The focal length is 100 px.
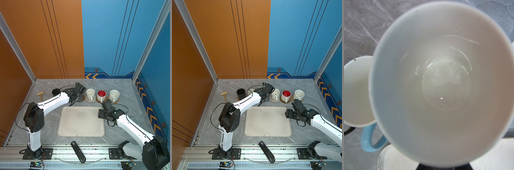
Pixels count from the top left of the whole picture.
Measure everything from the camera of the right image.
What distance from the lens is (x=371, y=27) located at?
0.965 feet

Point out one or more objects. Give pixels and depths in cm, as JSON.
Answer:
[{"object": "light blue cup", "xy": [352, 91], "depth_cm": 16.1}]

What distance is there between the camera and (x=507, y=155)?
0.167 meters

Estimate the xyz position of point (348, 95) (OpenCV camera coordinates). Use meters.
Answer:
(-0.111, 0.014, 0.155)

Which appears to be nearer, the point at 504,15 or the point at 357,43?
the point at 504,15

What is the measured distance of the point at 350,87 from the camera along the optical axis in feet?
0.517

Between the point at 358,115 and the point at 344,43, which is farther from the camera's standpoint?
the point at 344,43

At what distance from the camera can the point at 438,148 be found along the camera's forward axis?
63mm

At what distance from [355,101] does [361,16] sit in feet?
0.885

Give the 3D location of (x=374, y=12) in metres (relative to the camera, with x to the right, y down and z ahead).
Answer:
(-0.153, -0.197, 0.301)

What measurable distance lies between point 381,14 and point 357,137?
0.304m

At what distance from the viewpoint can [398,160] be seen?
21.7 cm

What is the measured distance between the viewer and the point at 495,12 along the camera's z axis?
0.218m

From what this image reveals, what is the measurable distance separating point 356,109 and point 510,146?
27.4cm

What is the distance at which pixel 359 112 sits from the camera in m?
0.149

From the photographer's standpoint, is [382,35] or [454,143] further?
[382,35]

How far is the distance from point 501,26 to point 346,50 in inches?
16.35

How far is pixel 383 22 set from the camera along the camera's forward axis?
0.944 ft
